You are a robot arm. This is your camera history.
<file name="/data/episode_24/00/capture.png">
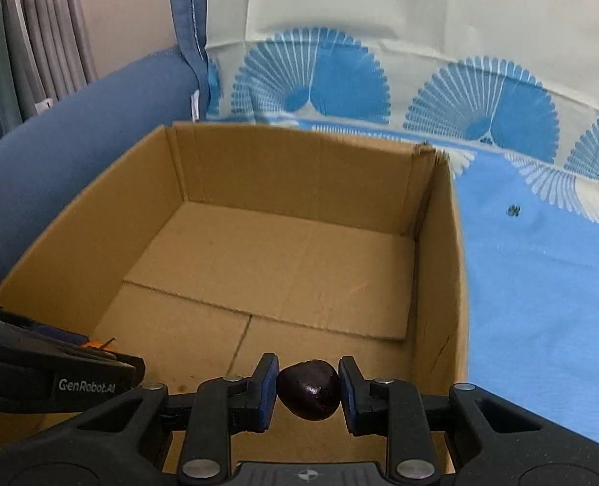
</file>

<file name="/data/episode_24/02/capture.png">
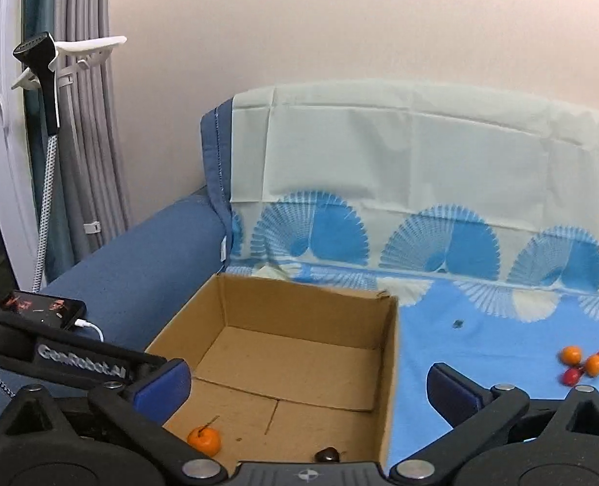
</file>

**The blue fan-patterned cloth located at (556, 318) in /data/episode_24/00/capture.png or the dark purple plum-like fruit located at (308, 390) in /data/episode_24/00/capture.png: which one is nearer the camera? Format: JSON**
{"value": "dark purple plum-like fruit"}

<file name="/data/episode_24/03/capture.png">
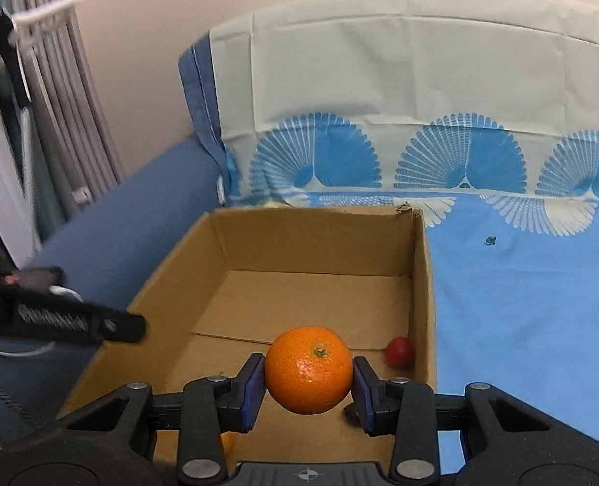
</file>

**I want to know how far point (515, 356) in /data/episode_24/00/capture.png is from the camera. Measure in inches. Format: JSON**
{"value_in": 10.9}

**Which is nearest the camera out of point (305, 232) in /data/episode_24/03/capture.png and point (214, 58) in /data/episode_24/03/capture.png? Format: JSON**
{"value": "point (305, 232) in /data/episode_24/03/capture.png"}

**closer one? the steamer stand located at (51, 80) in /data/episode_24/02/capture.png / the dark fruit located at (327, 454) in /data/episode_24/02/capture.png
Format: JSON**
{"value": "dark fruit"}

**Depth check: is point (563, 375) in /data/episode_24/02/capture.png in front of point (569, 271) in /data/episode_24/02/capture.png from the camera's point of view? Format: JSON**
{"value": true}

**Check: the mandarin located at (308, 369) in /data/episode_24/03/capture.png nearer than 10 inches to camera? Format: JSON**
{"value": true}

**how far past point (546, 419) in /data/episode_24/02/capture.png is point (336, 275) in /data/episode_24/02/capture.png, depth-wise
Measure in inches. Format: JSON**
{"value_in": 28.5}

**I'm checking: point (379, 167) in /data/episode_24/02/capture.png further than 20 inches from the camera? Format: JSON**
{"value": true}

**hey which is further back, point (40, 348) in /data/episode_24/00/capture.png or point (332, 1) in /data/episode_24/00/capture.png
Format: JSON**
{"value": "point (332, 1) in /data/episode_24/00/capture.png"}

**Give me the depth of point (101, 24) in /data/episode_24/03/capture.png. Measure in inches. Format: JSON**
{"value_in": 32.9}

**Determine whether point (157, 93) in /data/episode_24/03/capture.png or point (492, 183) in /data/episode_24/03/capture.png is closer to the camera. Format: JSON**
{"value": "point (492, 183) in /data/episode_24/03/capture.png"}

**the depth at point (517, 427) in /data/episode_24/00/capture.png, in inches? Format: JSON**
{"value_in": 2.6}

